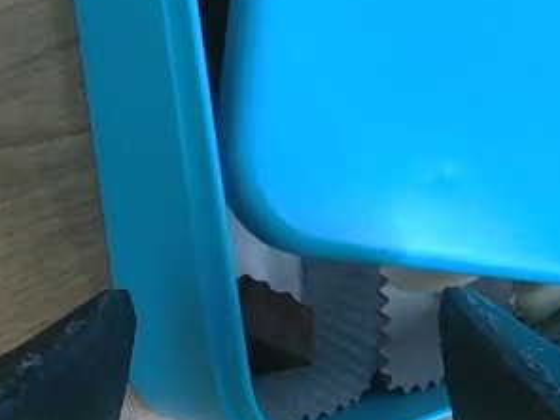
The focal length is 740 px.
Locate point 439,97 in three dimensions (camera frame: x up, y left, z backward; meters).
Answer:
(0.024, -0.035, -0.159)

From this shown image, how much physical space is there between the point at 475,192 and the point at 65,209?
9.9 centimetres

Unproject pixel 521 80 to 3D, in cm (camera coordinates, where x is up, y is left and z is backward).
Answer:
(3.0, -5.6, -16.9)

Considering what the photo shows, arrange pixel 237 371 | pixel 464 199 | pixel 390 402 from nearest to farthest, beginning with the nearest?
pixel 237 371, pixel 464 199, pixel 390 402

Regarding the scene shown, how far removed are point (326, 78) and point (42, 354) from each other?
0.252ft

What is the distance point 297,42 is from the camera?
0.145 metres

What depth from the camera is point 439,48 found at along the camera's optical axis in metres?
0.159

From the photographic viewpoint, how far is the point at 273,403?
183 mm

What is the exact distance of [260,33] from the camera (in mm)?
142

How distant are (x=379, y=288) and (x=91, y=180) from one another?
0.079 m

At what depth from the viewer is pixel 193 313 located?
14.6 centimetres

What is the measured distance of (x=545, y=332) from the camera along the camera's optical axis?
228 millimetres

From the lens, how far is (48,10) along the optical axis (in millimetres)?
185

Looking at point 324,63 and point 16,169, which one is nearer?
point 324,63

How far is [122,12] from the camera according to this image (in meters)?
0.162

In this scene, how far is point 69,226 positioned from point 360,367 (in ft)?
0.276

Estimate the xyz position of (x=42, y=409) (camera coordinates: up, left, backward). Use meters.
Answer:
(-0.026, 0.031, -0.096)

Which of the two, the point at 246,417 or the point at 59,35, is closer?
the point at 246,417

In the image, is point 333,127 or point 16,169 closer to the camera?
point 333,127

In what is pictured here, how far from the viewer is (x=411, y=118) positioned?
15.6cm

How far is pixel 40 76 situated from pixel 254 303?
0.078 meters

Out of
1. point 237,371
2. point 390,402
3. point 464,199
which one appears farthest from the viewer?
point 390,402

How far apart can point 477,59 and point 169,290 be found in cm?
8.5
